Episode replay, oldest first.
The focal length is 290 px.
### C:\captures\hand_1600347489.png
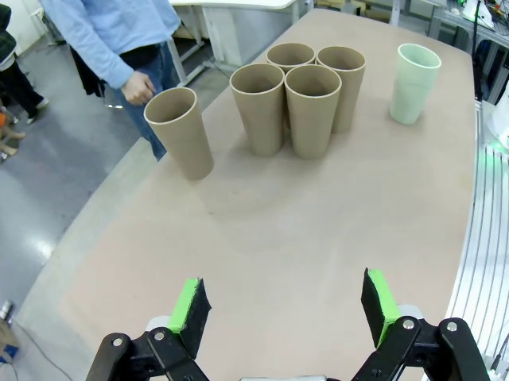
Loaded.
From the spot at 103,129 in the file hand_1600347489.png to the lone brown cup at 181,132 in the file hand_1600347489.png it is 2.086 m.
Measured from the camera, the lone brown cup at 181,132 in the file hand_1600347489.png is 0.426 m away.
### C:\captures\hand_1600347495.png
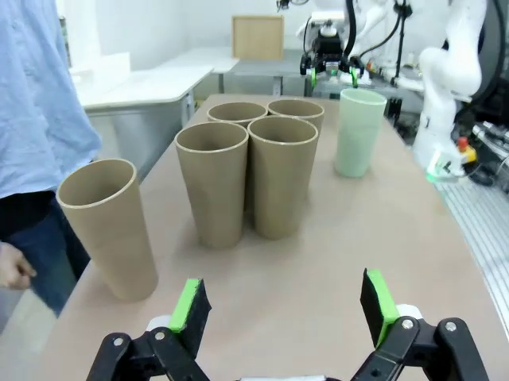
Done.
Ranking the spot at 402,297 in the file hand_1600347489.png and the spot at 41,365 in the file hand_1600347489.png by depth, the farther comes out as the spot at 41,365 in the file hand_1600347489.png.
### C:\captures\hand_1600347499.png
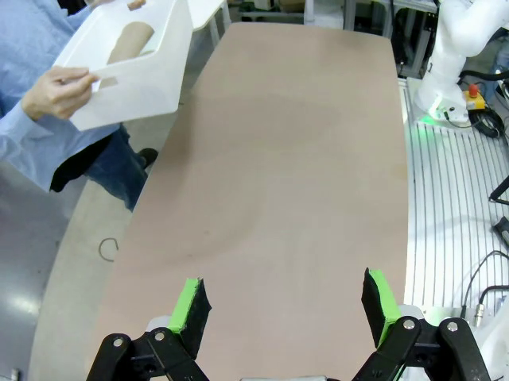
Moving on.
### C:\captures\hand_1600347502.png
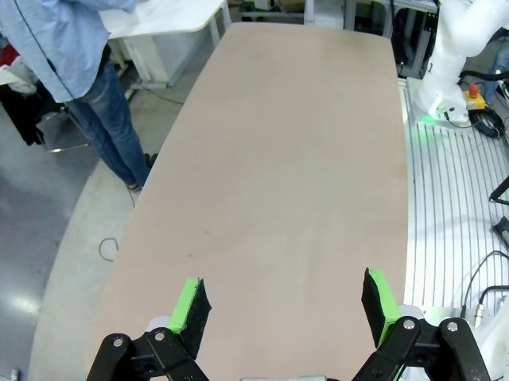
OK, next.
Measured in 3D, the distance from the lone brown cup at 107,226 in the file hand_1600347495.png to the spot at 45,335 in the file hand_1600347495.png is 1.439 m.
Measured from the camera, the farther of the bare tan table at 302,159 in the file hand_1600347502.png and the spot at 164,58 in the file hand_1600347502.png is the spot at 164,58 in the file hand_1600347502.png.
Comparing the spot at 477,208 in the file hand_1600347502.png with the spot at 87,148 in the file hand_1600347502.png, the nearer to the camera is the spot at 477,208 in the file hand_1600347502.png.
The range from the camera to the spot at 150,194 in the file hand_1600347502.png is 0.646 m.
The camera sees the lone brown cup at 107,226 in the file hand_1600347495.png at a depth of 0.244 m.
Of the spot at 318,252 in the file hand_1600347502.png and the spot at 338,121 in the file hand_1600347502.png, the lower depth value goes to the spot at 318,252 in the file hand_1600347502.png.
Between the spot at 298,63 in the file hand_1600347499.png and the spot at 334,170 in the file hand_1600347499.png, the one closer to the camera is the spot at 334,170 in the file hand_1600347499.png.
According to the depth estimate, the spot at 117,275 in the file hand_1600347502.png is 0.555 m from the camera.
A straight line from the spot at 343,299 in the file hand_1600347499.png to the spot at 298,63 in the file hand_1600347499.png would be 0.683 m long.
